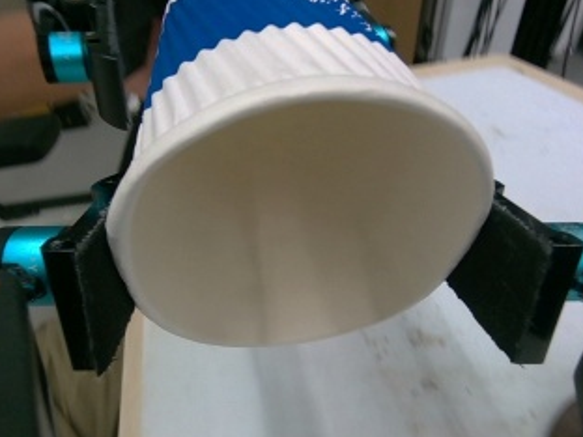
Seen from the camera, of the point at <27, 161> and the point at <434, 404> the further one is the point at <27, 161>.
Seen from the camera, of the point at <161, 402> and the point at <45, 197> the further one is the point at <45, 197>.
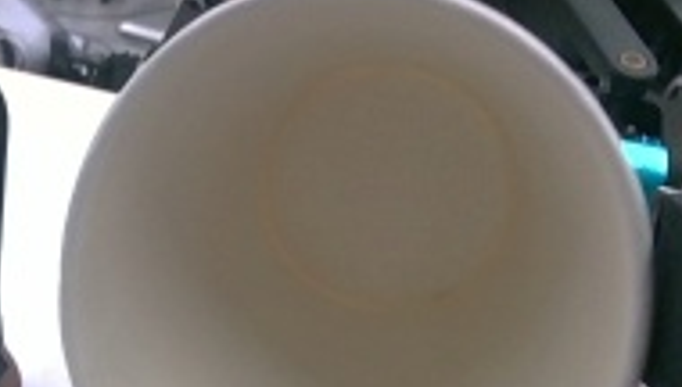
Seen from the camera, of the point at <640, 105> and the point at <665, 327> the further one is the point at <640, 105>.
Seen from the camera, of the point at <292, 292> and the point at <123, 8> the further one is the point at <123, 8>.
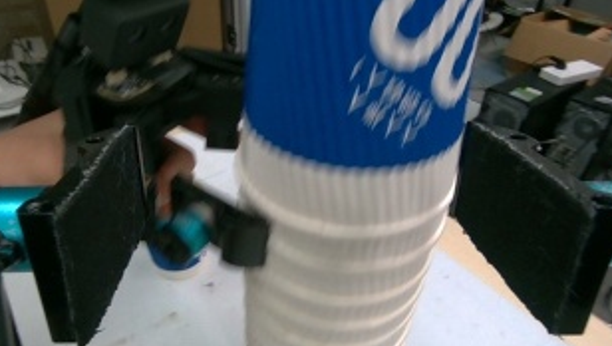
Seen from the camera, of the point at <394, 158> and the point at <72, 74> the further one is the point at <72, 74>.
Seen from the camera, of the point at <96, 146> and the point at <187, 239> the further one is the point at <187, 239>.
